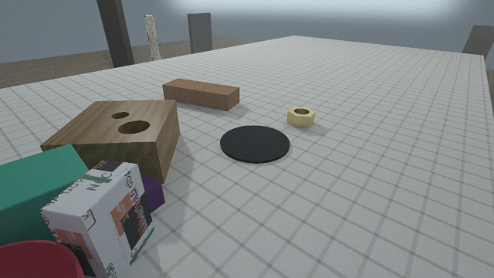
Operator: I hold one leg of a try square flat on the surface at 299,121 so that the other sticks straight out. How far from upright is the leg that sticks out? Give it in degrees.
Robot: 90
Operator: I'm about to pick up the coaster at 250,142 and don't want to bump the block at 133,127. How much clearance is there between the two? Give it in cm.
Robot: 6.0
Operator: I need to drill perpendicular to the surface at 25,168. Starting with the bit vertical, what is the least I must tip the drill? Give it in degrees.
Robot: 0
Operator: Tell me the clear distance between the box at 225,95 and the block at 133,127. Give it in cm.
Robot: 10.1
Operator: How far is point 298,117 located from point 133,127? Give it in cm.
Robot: 23.0
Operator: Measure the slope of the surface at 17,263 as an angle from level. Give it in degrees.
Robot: 75
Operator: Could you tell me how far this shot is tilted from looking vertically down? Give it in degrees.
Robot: 60
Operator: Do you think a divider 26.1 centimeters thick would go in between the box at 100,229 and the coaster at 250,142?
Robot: nope
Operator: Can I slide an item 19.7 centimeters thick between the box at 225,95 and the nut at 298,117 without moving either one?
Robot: nope
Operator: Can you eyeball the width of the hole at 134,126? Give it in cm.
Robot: 3.2
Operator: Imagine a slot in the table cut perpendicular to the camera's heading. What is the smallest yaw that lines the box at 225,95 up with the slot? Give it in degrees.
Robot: 23
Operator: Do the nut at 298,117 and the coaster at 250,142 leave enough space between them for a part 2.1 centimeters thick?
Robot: yep
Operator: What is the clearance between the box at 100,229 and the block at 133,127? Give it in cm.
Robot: 5.4
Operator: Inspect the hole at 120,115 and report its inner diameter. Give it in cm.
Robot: 1.9
